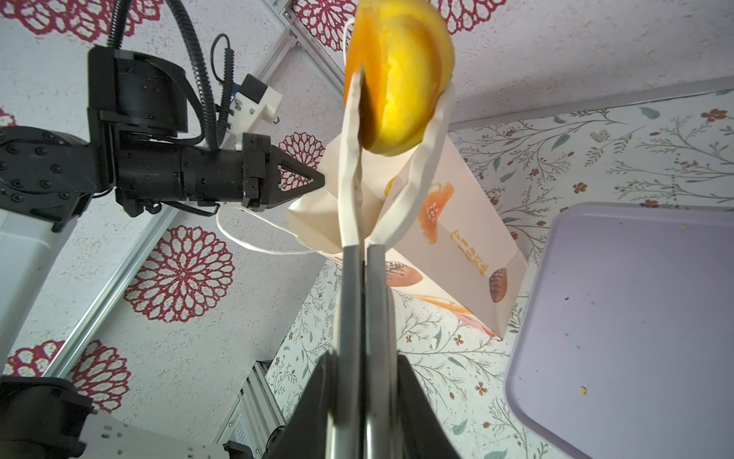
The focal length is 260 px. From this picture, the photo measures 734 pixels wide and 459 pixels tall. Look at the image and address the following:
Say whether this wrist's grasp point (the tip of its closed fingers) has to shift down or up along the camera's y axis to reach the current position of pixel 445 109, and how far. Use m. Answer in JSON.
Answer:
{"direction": "up", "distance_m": 0.096}

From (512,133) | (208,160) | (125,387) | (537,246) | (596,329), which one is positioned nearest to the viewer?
(208,160)

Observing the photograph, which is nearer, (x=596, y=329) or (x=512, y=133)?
(x=596, y=329)

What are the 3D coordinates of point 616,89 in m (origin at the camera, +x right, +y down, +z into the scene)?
(0.406, -0.201, 0.412)

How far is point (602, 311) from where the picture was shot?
0.29m

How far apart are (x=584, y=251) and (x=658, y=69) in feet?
0.93

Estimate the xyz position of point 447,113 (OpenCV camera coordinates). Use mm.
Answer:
(36, -44, 111)

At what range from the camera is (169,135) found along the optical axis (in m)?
0.26

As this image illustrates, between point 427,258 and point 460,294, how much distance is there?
0.07m

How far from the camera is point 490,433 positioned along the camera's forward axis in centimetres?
30.9

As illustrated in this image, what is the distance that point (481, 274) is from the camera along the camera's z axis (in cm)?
31.6

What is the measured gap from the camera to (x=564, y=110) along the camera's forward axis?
1.467 ft

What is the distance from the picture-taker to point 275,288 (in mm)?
715

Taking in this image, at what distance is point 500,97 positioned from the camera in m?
0.53

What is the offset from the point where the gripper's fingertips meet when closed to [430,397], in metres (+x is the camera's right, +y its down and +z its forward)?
(0.096, 0.185, 0.277)

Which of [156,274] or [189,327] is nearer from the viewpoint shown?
[156,274]

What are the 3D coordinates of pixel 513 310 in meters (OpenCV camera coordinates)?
(0.206, 0.112, 0.354)

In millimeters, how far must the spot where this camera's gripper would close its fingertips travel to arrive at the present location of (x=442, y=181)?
188

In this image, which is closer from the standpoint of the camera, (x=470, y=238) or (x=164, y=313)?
(x=470, y=238)

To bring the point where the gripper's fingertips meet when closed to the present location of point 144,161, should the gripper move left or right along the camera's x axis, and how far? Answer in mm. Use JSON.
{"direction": "left", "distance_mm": 207}

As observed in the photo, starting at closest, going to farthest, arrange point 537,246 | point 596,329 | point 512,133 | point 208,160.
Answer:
point 208,160 → point 596,329 → point 537,246 → point 512,133

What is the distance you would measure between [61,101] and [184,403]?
2.068 ft

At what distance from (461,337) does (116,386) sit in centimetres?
70.0

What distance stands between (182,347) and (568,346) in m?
0.74

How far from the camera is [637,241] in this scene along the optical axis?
11.69 inches

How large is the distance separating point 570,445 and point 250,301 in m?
0.66

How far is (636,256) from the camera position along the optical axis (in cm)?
29.3
